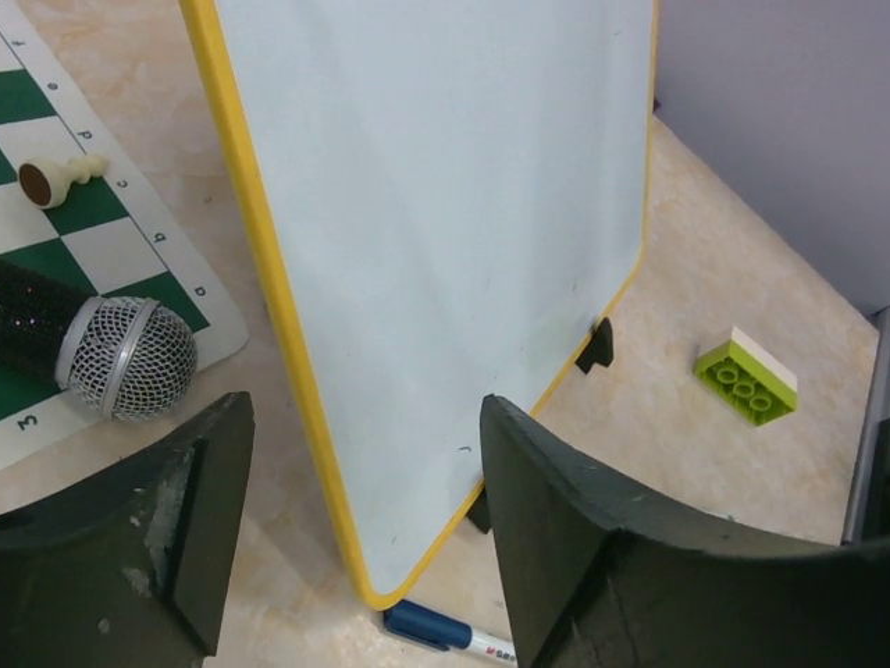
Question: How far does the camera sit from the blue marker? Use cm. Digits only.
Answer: 25.7

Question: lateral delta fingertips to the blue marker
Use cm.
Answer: 2.3 to the right

